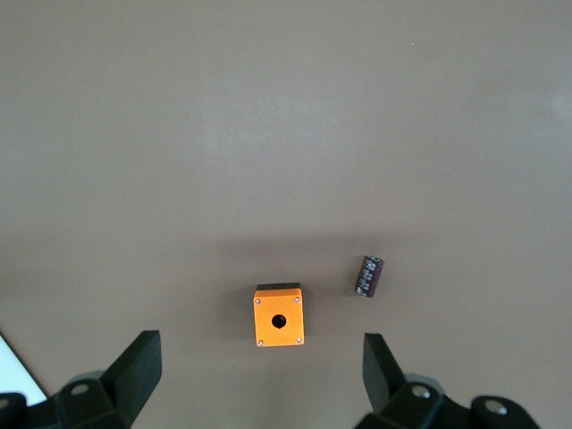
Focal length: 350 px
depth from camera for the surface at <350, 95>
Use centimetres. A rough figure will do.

~54 cm

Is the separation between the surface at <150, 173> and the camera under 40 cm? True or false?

false

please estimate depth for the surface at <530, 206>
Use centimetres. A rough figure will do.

~56 cm

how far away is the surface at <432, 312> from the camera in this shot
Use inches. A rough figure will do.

~23 in

